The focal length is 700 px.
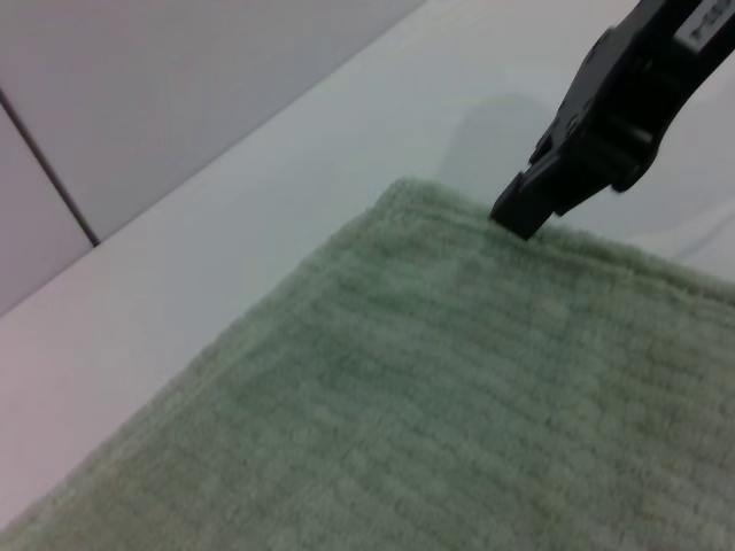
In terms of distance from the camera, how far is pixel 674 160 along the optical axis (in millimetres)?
336

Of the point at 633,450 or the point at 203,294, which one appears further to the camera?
the point at 203,294

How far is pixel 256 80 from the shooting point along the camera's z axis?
1.424 ft

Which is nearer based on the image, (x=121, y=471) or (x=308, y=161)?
(x=121, y=471)

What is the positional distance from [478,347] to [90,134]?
233 millimetres

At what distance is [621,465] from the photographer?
232 mm

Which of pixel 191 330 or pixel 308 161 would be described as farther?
pixel 308 161

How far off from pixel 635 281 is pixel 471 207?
85 mm

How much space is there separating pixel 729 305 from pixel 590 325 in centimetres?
5.1

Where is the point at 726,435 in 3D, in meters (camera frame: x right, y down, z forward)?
(0.120, 0.052, 0.232)

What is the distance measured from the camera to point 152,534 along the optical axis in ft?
0.81

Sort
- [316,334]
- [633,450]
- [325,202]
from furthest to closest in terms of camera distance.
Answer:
1. [325,202]
2. [316,334]
3. [633,450]

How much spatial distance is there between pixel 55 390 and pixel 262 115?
215 millimetres

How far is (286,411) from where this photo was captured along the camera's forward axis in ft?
0.90

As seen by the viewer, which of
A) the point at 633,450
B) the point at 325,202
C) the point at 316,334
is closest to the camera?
the point at 633,450

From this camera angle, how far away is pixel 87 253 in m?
0.39

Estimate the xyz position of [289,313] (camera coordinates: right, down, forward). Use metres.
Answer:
(-0.031, 0.016, 0.315)

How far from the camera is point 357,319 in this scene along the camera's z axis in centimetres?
30.2

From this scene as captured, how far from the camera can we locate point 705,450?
23.0 centimetres

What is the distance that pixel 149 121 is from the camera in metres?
0.39

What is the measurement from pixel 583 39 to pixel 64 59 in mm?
298

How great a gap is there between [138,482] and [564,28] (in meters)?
0.37

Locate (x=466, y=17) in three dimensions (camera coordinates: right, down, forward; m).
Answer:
(0.074, -0.181, 0.489)
